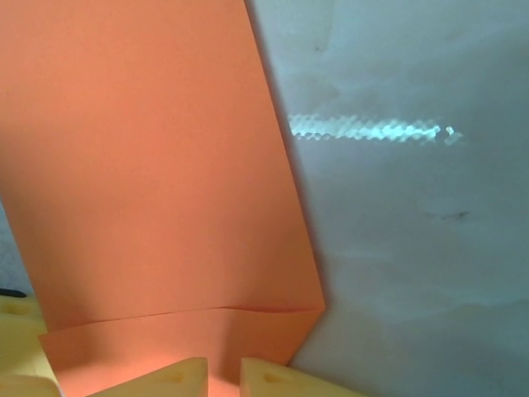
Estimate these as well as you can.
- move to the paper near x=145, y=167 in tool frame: Left: 19 mm, up: 46 mm, forward: 20 mm
